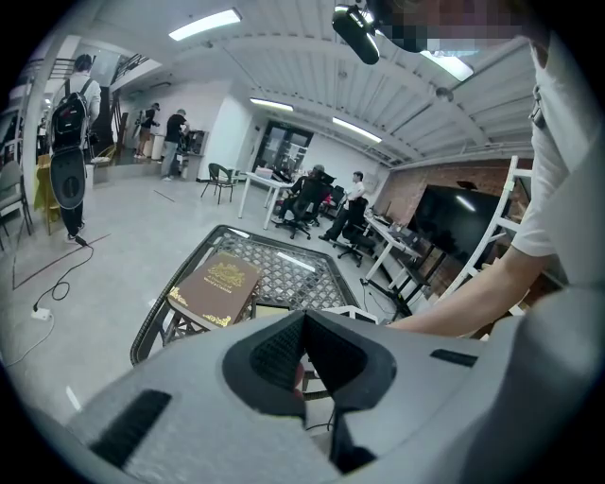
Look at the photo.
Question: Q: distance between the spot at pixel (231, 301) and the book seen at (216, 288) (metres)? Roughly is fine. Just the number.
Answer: 0.05

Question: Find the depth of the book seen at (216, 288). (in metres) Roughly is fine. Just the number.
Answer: 0.29

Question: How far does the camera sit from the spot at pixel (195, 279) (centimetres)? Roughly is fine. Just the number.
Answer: 28

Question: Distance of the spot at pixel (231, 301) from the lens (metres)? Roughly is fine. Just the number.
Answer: 0.28

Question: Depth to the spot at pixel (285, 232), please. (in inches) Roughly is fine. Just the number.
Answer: 98

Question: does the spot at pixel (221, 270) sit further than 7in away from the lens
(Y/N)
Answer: Y

